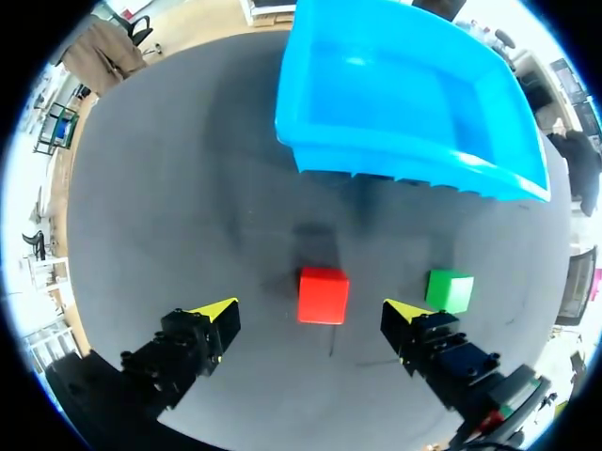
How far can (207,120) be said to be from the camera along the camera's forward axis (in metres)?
0.138

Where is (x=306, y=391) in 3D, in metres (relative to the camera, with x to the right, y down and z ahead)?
(-0.004, 0.154, 0.142)

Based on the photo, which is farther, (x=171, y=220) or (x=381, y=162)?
(x=171, y=220)

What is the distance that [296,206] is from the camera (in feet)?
0.453

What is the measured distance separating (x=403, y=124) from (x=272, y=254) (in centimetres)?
14.8

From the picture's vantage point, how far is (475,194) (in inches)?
5.44

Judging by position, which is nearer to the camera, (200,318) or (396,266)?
(200,318)

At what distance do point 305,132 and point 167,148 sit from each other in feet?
0.492

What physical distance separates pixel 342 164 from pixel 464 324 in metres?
0.199

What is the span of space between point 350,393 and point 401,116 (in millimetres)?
259

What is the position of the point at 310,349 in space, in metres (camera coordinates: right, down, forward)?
(0.001, 0.097, 0.140)

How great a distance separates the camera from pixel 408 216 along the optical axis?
0.138 m

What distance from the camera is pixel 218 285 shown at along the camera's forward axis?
137 mm

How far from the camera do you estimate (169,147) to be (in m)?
0.136

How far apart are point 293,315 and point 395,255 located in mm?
89

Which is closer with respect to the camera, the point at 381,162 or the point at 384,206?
the point at 381,162

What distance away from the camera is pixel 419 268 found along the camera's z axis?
0.459 ft

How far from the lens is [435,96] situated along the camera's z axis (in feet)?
0.435

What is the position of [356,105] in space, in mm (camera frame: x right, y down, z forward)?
(37, -99, 133)

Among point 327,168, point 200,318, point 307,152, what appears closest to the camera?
point 200,318

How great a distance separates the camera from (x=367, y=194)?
13.8 cm

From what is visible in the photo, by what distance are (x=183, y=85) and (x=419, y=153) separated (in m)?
0.230

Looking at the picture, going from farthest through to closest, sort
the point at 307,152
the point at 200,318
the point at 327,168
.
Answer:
the point at 327,168 → the point at 307,152 → the point at 200,318
